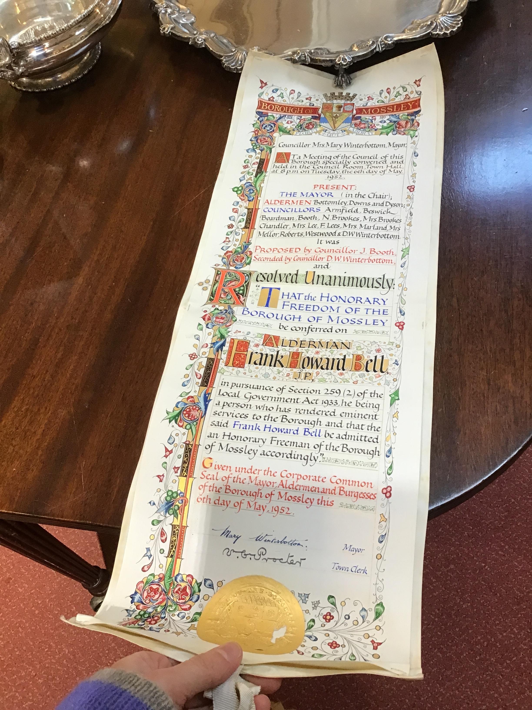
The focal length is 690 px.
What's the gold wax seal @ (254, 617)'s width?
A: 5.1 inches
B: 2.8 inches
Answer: B: 2.8 inches
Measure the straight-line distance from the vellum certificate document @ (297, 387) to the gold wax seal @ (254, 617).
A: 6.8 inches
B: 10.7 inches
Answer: A: 6.8 inches
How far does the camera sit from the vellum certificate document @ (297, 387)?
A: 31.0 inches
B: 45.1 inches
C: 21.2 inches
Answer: C: 21.2 inches
